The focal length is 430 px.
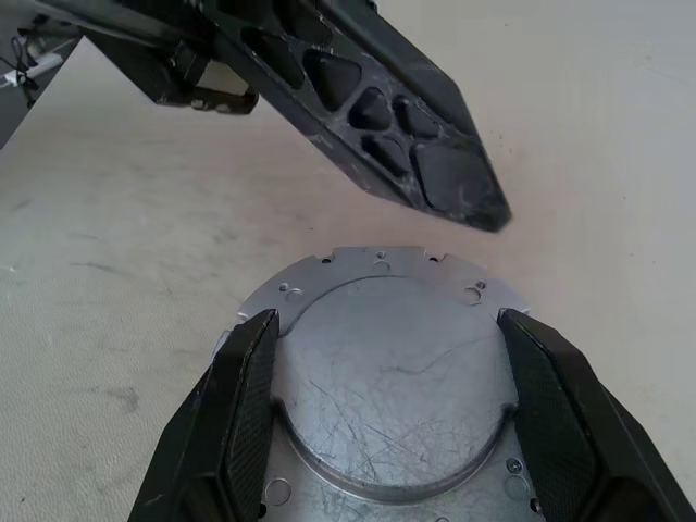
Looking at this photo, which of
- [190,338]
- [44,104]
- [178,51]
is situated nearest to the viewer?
[178,51]

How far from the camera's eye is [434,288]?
10.9cm

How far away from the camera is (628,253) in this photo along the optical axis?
0.474 feet

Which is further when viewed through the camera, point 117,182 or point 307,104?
point 117,182

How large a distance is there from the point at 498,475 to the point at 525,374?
0.020m

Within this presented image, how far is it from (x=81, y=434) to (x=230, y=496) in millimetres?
73

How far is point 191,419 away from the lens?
6.9cm

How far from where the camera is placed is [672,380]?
0.118 m

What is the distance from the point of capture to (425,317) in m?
0.102

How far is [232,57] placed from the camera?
0.090 meters

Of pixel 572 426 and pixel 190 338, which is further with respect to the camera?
pixel 190 338

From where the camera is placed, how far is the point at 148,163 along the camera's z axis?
187mm

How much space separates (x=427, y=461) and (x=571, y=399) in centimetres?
2.9

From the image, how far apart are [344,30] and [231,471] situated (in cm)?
7.7

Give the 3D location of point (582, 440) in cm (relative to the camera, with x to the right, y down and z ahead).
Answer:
(3.8, 2.7, 6.7)

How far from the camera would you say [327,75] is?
8.1cm

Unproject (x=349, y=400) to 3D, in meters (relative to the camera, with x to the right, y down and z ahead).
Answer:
(0.002, 0.028, 0.090)

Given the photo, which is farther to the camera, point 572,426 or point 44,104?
point 44,104

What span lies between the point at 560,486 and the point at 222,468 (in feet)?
0.181

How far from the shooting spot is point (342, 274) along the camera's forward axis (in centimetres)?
11.3

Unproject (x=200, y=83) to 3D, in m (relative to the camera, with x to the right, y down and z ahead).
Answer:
(-0.035, -0.045, 0.105)

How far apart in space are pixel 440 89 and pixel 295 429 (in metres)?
0.071

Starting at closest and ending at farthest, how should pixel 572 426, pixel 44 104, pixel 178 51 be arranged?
pixel 572 426
pixel 178 51
pixel 44 104
